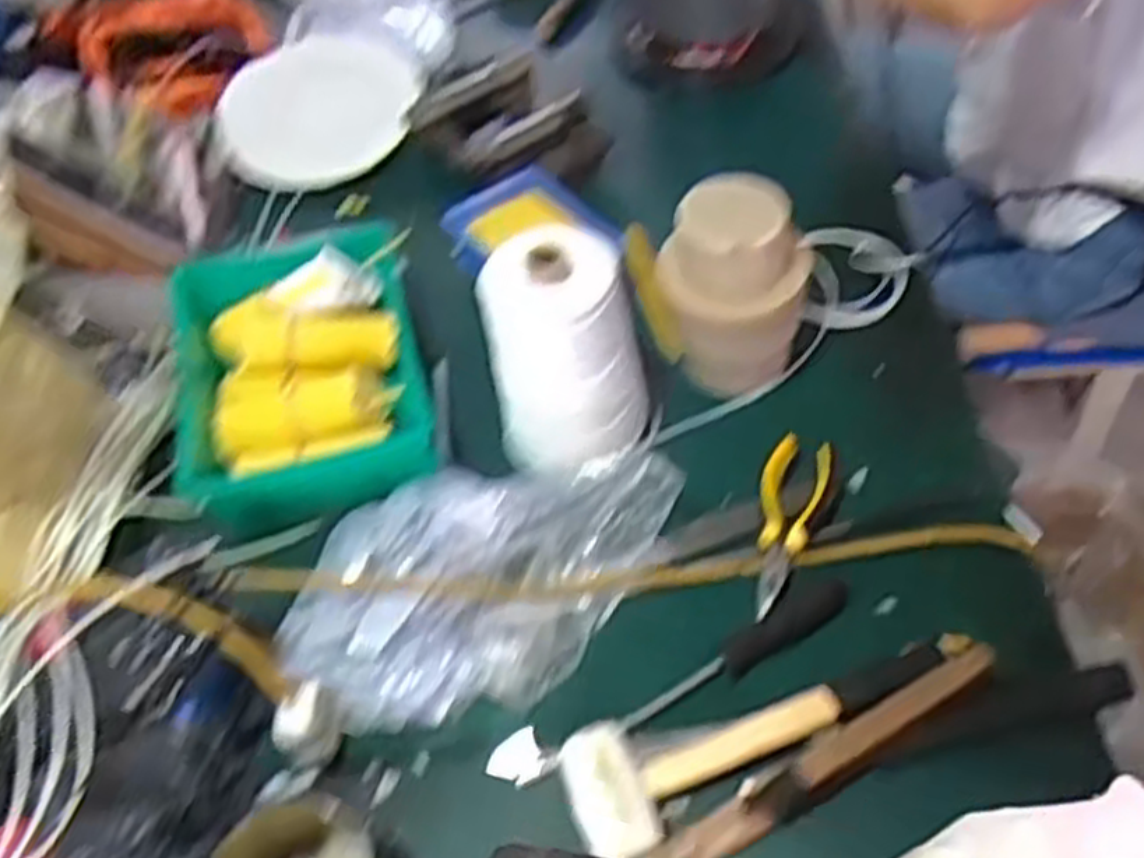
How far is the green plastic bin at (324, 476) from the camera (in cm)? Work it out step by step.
Edges: (306, 237), (306, 522)
True span: about 22.3 cm
Apparent span = 522 - 237 = 285 px
Focal length: about 1050 px
Depth = focal length * true span / apparent span = 1050 * 22.3 / 285 = 82.2 cm
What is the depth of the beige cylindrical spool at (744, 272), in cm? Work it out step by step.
Edges: (735, 173), (735, 397)
True span: about 17.4 cm
Apparent span = 397 - 173 = 224 px
Depth = focal length * true span / apparent span = 1050 * 17.4 / 224 = 81.6 cm
